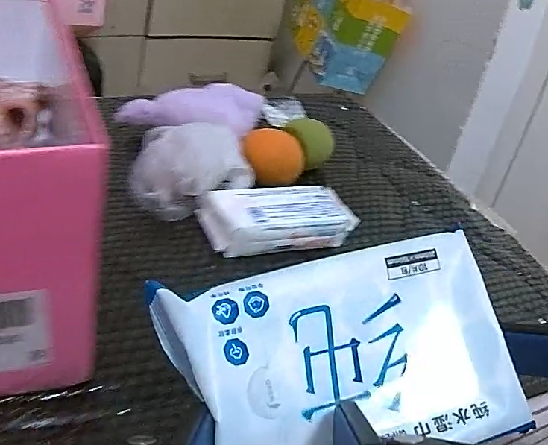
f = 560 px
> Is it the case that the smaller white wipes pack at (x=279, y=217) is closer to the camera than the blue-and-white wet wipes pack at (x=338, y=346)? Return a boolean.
False
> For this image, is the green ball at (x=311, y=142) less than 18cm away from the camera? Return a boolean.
False
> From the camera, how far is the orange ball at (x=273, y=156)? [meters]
0.379m.
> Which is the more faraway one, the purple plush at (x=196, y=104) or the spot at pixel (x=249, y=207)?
The purple plush at (x=196, y=104).
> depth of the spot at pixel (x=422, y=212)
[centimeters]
41.7cm.
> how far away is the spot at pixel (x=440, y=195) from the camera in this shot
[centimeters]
44.1cm.
